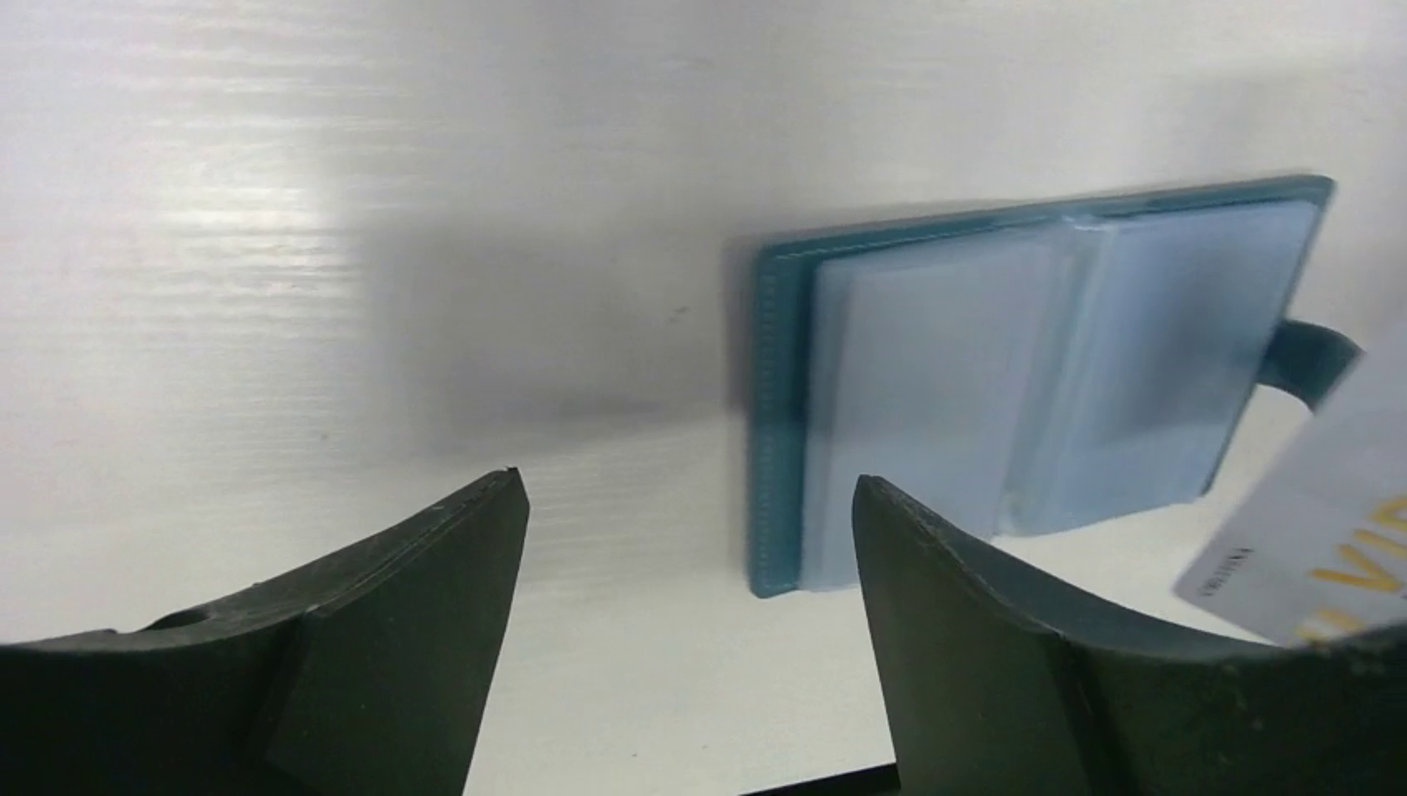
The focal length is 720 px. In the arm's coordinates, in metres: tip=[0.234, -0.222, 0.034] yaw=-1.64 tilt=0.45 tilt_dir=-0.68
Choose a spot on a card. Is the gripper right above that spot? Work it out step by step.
Card: at (1313, 531)
Spot straight below the gripper: (665, 422)
Gap right in the picture ~ 0.121 m
Gap up in the picture ~ -0.006 m
Picture right, in the arm's axes = (cos(yaw), sin(yaw)) = (cos(-1.64), sin(-1.64)) = (-0.069, -0.998)
Picture up, in the arm's axes = (-sin(yaw), cos(yaw)) = (0.998, -0.069)
Move = gap right * picture right + gap up * picture up = 0.121 * (-0.069, -0.998) + (-0.006) * (0.998, -0.069) = (-0.014, -0.120) m
Target = tip + move = (0.234, -0.222) + (-0.014, -0.120) = (0.220, -0.342) m
Distance to move = sqrt((-0.014)**2 + (-0.120)**2) = 0.121 m
Lined up (within 0.02 m)? 0.121 >= 0.02, so no
